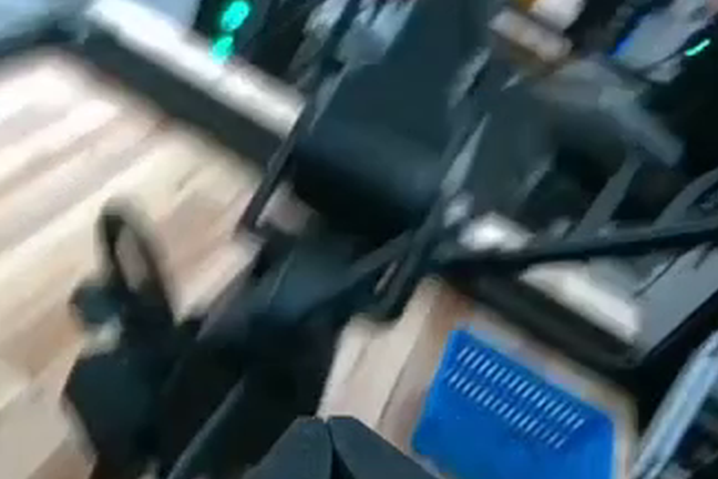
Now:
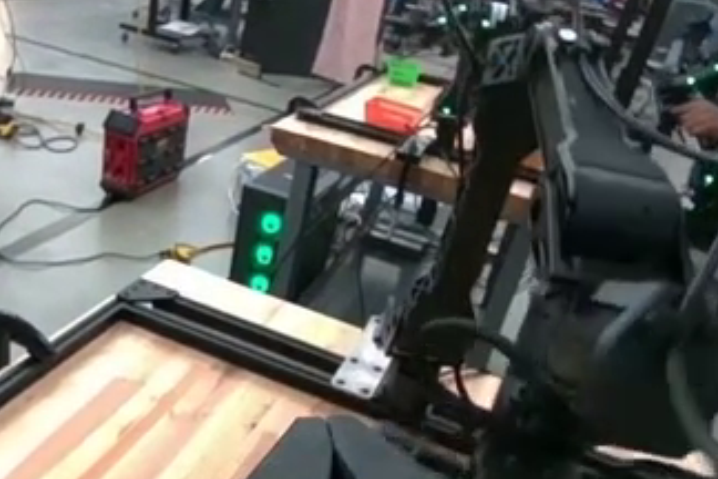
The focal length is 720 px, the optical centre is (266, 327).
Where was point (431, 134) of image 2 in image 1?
out of view
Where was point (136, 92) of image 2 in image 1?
out of view
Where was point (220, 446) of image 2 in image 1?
[141, 196]
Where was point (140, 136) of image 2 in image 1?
out of view
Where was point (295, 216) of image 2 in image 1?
[262, 6]
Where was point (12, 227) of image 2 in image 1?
out of view
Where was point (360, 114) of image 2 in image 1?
out of view
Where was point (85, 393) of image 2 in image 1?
out of view
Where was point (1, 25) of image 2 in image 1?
out of view
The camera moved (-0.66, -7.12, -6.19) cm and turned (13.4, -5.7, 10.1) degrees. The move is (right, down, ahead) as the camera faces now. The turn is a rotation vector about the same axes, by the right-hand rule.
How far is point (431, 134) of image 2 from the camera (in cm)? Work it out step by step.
Match in image 1: out of view, so can't triangulate
Depth ~ 192.3 cm
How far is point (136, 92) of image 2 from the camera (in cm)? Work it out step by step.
Match in image 1: out of view, so can't triangulate
Depth ~ 499.4 cm
